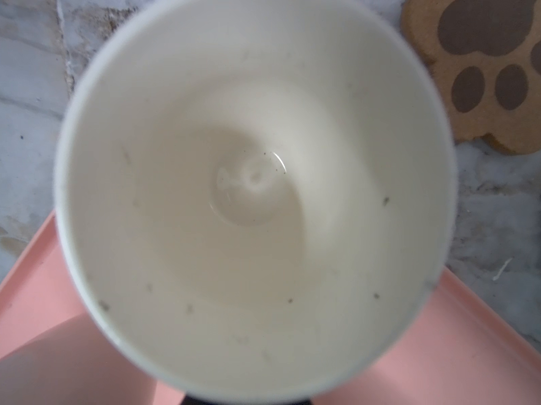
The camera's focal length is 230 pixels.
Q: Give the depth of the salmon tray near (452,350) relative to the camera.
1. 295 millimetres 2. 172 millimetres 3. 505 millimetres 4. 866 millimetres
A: 2
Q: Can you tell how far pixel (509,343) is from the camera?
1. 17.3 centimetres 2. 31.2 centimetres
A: 1
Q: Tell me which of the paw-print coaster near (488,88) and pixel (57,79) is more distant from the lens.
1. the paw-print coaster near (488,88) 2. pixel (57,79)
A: 1
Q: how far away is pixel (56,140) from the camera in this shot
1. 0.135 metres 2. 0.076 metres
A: 1
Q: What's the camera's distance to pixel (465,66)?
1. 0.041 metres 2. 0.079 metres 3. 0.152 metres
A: 3
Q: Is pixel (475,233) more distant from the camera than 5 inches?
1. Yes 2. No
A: 1
